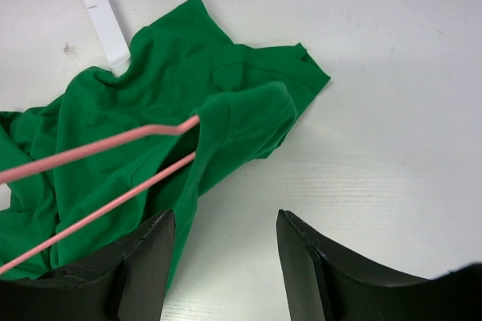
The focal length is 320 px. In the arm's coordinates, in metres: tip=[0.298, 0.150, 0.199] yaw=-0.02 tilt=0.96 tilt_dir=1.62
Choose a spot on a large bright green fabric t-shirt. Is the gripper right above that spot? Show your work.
Large bright green fabric t-shirt: pixel (237, 79)
Where the gripper would land: (247, 210)
Error right in the image ≈ -0.009 m
Error up in the image ≈ 0.143 m
Image right, in the arm's axes = (cos(yaw), sin(yaw)) = (cos(-0.02), sin(-0.02)) = (1.000, -0.020)
Image up, in the arm's axes = (-sin(yaw), cos(yaw)) = (0.020, 1.000)
Move = error right × image right + error up × image up = -0.009 × (1.000, -0.020) + 0.143 × (0.020, 1.000) = (-0.006, 0.143) m
Goal = tip + move = (0.298, 0.150) + (-0.006, 0.143) = (0.292, 0.293) m
Length of the move = √((-0.006)² + 0.143²) = 0.143 m
Lined up (within 0.02 m)? 0.143 ≥ 0.02, so no
